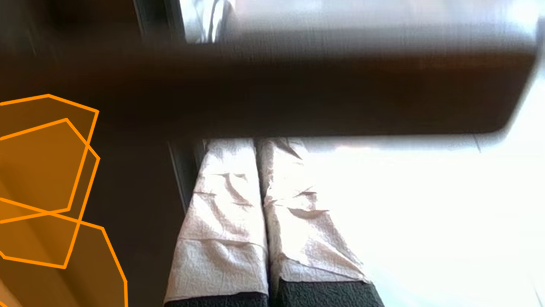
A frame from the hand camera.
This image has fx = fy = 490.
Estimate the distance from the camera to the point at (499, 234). about 1.42m
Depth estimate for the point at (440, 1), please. about 1.99m
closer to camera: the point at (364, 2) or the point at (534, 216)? the point at (534, 216)
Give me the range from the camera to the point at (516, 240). about 1.41m
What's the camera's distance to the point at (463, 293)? about 1.29m
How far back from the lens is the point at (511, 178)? about 1.58m
